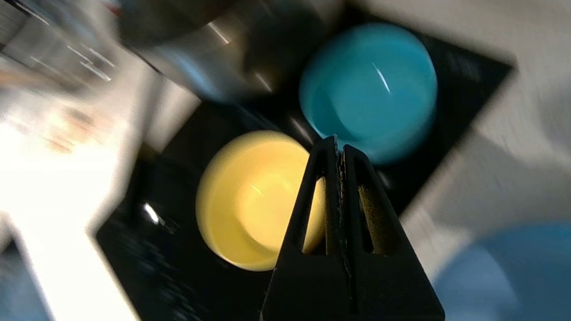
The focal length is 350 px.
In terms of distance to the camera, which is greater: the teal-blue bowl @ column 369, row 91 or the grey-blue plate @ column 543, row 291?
The teal-blue bowl
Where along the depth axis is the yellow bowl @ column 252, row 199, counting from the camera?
0.352m
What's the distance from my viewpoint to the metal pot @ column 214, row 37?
0.302m
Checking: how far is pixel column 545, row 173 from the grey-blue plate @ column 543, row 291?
0.084m
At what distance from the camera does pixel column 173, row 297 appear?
0.363m
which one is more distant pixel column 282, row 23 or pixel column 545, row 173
Pixel column 282, row 23
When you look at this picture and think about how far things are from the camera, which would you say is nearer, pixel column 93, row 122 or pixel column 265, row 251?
Pixel column 265, row 251
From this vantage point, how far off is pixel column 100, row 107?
0.527m
